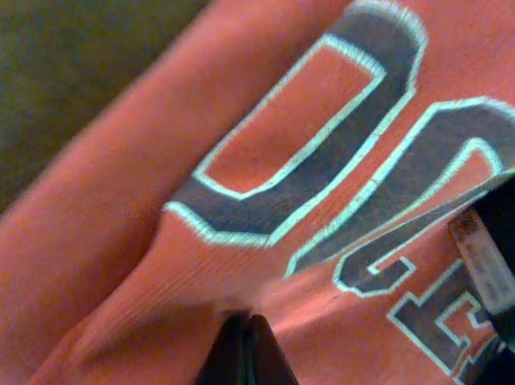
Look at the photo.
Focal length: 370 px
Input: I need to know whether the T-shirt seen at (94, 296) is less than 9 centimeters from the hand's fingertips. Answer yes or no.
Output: Yes.
